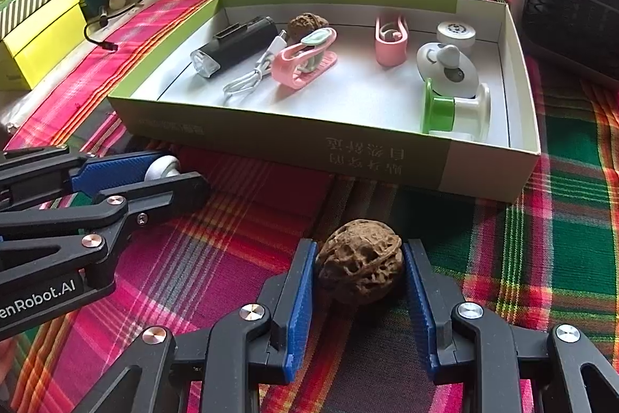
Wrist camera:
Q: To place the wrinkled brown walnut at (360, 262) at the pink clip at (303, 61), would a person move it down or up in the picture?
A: up
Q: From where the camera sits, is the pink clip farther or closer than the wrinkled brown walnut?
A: farther
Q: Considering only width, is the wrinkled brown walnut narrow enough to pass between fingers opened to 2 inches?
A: yep
